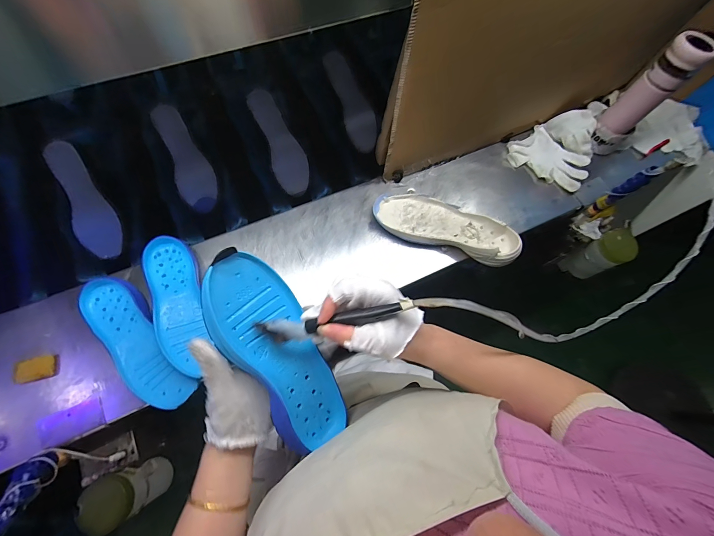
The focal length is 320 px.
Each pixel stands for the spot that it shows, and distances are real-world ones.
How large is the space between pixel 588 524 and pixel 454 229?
1.663 feet

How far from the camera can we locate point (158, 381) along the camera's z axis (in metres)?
0.493

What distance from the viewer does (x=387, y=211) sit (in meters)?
0.629

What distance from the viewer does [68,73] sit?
1.275ft

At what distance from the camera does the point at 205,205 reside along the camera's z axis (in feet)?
2.165

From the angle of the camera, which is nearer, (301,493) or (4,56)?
(301,493)

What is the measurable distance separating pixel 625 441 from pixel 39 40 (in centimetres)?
70.1

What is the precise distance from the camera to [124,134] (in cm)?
72.1

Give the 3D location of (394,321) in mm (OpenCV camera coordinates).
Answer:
(37, 53, 312)

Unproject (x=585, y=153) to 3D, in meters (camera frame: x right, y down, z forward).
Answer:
(0.520, -0.261, 0.716)

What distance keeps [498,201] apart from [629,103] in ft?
1.145

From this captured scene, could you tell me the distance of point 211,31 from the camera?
1.750ft

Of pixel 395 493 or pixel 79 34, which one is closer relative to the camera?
pixel 395 493

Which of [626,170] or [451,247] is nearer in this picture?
[451,247]

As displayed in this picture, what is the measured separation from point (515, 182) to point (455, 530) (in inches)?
27.36

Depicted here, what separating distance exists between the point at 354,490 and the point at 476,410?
0.122m

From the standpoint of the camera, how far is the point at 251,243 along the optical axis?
0.600 m

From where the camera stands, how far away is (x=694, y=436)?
3.791 feet

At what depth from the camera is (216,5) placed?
526 mm

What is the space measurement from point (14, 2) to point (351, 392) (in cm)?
60.3

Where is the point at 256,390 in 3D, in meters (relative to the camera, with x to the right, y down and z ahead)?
(-0.111, 0.136, 0.348)

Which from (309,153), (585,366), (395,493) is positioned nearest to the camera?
(395,493)

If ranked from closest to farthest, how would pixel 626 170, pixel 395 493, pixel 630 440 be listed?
pixel 395 493
pixel 630 440
pixel 626 170
